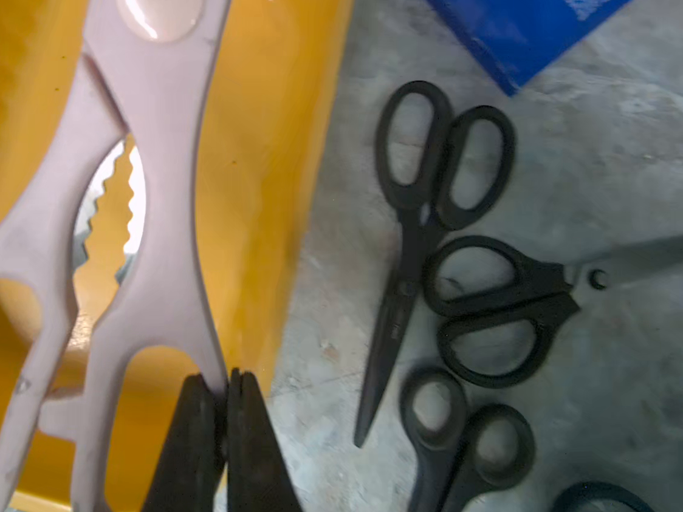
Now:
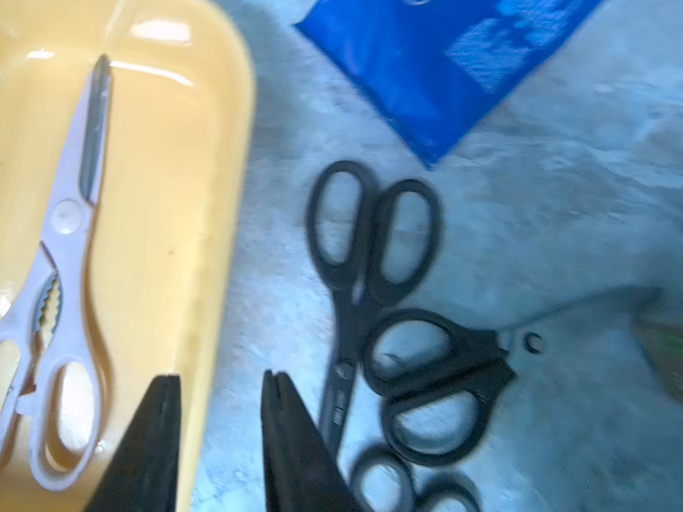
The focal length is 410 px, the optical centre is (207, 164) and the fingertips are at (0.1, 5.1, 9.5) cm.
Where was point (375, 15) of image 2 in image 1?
out of view
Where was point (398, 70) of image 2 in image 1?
out of view
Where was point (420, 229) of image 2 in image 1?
[491, 159]
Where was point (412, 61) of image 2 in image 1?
out of view
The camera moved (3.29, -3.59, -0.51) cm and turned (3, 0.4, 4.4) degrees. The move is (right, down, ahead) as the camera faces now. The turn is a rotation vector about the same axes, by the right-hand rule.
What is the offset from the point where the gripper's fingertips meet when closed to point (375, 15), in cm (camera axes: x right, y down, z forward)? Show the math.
Match in image 1: out of view, so can't triangulate
Depth ≈ 21.8 cm
Right of the camera ≈ 8.9 cm
Down from the camera ≈ -7.4 cm
Offset = (right, down, depth) - fingertips = (8.9, -7.4, 21.8) - (0.1, 5.1, 9.5) = (8.8, -12.5, 12.3) cm
Would the fingertips close on that exact spot? no
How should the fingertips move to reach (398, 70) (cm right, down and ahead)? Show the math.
Match in image 1: out of view, so can't triangulate
Depth ≈ 21.8 cm
Right of the camera ≈ 10.1 cm
Down from the camera ≈ -4.7 cm
Offset = (right, down, depth) - fingertips = (10.1, -4.7, 21.8) - (0.1, 5.1, 9.5) = (10.0, -9.8, 12.3) cm
Would the fingertips close on that exact spot? no
